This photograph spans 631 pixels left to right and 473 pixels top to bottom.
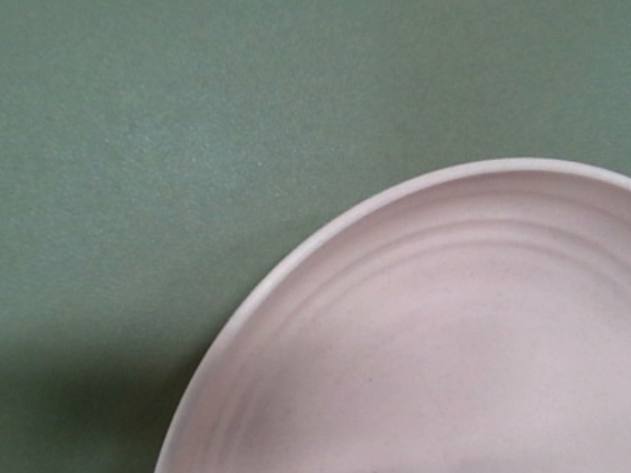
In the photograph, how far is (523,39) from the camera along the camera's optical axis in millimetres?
188

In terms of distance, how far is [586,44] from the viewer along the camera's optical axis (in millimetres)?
194

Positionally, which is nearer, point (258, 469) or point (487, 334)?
point (258, 469)

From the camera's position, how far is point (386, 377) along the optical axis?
16.3 centimetres

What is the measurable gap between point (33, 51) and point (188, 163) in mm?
46

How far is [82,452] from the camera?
0.475ft

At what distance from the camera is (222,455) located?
143 millimetres

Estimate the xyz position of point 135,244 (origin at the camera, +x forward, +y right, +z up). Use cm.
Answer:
(15.2, -4.6, -0.2)

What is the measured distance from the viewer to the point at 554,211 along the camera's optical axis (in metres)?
0.17

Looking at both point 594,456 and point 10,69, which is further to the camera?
point 594,456

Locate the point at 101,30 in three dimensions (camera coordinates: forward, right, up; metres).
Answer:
(0.154, -0.054, 0.052)

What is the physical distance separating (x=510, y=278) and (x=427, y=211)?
37mm

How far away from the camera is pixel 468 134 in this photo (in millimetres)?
181

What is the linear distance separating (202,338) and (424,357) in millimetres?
62

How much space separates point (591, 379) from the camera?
7.06 inches

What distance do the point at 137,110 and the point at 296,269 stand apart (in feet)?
0.20

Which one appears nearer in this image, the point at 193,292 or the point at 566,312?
the point at 193,292

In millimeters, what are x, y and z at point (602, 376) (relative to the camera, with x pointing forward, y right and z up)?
(180, 87, -42)

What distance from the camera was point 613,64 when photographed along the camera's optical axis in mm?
197

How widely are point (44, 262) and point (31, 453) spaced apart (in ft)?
0.15

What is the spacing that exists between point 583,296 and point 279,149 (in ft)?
0.32
